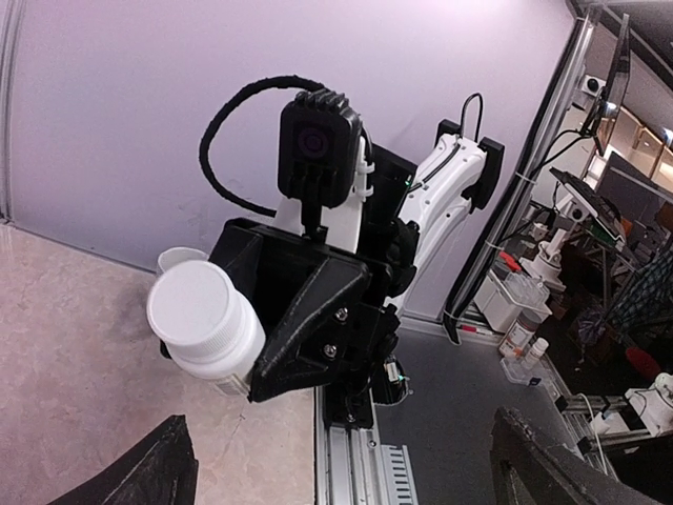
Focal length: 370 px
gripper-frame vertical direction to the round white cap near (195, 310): up
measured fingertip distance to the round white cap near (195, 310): 2.1 inches
